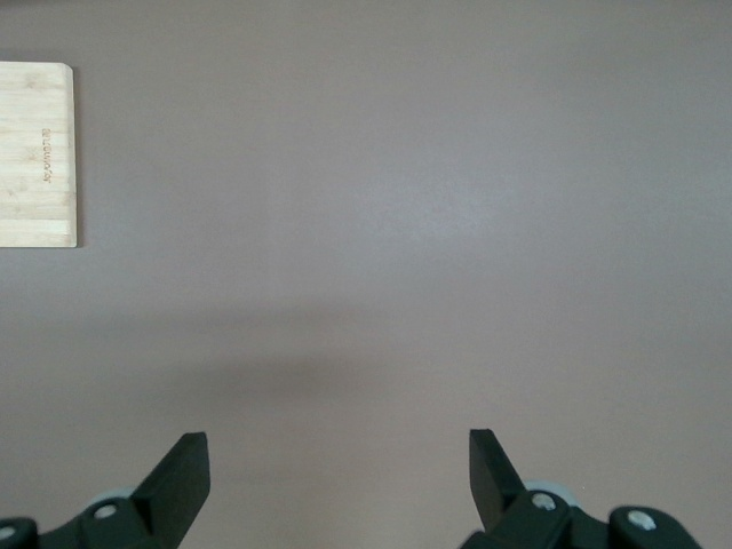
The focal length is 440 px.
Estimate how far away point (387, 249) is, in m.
0.605
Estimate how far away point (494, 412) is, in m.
0.618
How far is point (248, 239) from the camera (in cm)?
60.2
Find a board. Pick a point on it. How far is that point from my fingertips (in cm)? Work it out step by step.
Where the fingertips would meet: pixel (339, 437), depth ~ 16.4 cm
Board: pixel (37, 90), depth ~ 57.1 cm
Ahead = object depth - fingertip depth = 57.1 - 16.4 = 40.7 cm
Right of the fingertips ~ -42.1 cm
Down from the fingertips ~ -30.1 cm
Straight-line distance = sqrt(ahead**2 + right**2 + down**2) = sqrt(40.7**2 + (-42.1)**2 + (-30.1)**2) = 65.8 cm
